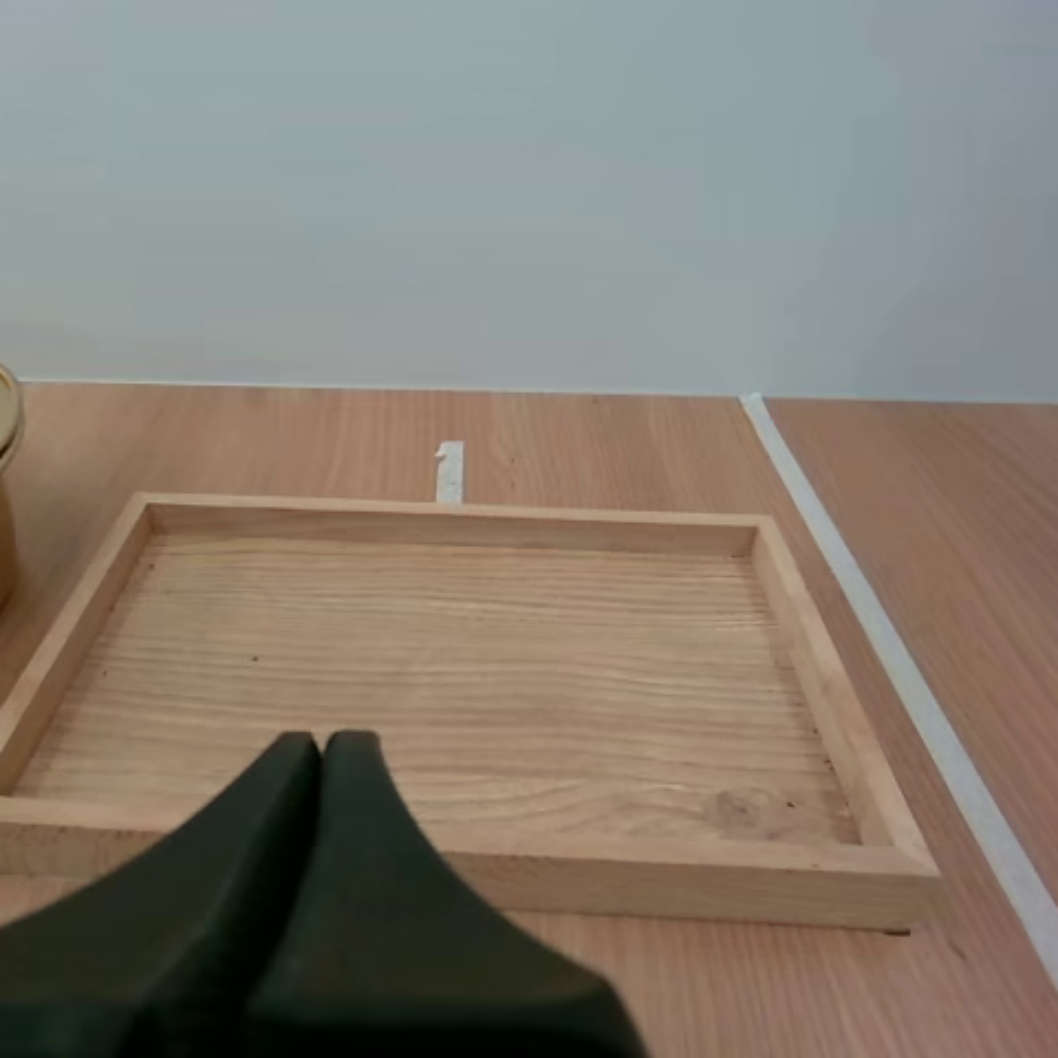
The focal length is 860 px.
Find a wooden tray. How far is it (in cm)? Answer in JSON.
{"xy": [609, 704], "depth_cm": 27.9}
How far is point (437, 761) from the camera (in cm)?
26.1
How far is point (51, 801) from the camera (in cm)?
24.9
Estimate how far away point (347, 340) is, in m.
0.47
